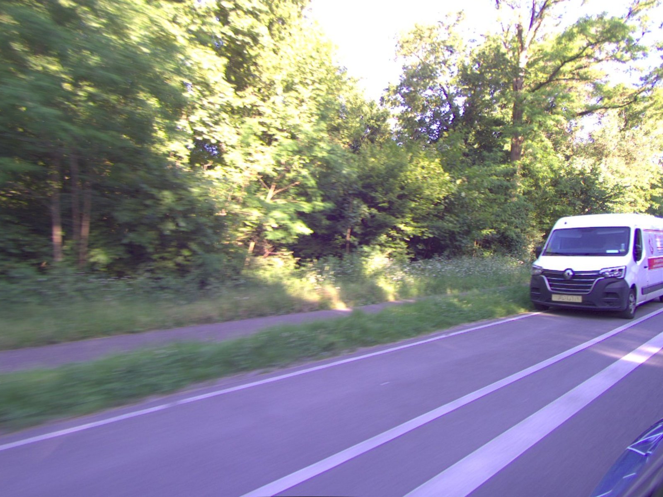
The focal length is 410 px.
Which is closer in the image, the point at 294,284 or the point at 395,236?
the point at 294,284

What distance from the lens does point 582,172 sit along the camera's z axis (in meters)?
28.3

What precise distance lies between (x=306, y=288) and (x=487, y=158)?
18.6 meters

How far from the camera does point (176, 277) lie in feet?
33.4

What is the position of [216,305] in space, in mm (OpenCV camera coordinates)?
(-2612, 1252, 9205)

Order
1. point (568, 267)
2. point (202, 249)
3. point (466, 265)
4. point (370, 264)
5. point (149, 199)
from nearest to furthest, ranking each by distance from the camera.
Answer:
point (149, 199)
point (568, 267)
point (202, 249)
point (370, 264)
point (466, 265)

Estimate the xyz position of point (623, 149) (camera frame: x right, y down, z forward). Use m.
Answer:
(27.34, -8.98, 40.04)

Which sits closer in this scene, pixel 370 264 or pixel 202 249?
pixel 202 249

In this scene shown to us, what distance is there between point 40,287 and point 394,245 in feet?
40.0

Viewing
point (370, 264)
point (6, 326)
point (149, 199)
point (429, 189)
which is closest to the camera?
point (6, 326)

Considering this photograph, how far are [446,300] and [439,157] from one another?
26.4 ft

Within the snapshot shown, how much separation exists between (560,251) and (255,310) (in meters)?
7.49

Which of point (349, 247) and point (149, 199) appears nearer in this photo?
point (149, 199)

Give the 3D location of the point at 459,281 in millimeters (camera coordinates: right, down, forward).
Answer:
(4745, 1185, 15576)

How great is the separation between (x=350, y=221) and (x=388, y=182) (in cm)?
191

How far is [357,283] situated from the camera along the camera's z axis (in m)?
12.5

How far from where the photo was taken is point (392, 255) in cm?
1638

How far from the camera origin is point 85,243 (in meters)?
9.39

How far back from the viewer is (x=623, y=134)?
40.0 metres

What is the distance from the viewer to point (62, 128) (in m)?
6.70

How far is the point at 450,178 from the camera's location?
58.3 feet

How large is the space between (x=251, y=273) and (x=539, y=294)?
7.82 meters

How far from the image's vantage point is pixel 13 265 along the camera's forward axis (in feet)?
27.3
